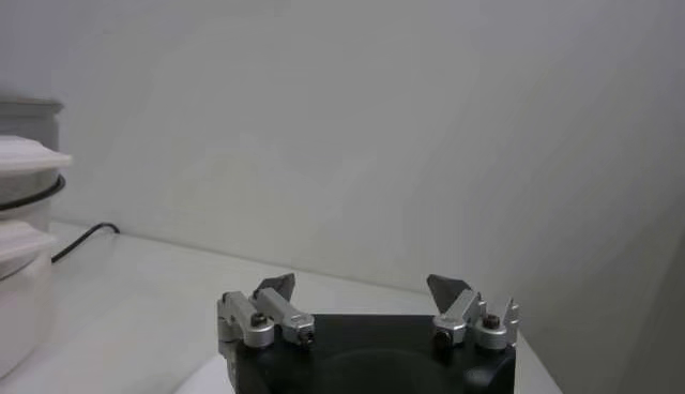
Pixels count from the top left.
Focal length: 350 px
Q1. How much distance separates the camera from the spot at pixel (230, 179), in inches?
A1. 22.4 in

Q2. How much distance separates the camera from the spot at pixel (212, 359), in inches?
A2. 12.7 in

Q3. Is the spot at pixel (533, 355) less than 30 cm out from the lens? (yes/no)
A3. no

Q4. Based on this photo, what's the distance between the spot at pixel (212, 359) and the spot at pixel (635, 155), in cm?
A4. 60.5 cm

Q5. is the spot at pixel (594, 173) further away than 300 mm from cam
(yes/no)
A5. yes

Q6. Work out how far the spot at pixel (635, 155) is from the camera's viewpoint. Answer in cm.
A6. 49.9 cm

